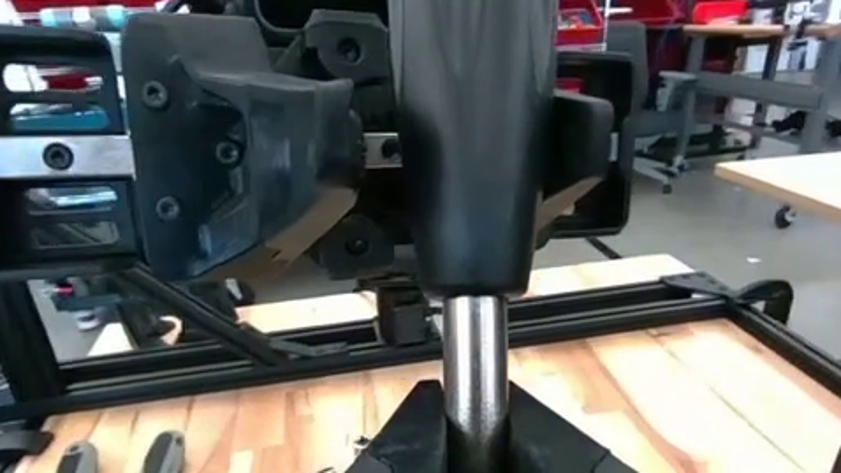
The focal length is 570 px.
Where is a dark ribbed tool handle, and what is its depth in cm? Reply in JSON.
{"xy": [470, 29], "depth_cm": 8.1}
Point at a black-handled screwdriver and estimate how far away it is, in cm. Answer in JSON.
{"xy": [160, 470], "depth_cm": 44.1}
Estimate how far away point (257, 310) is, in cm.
72.4
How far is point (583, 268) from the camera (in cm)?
76.7
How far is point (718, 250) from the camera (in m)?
2.79
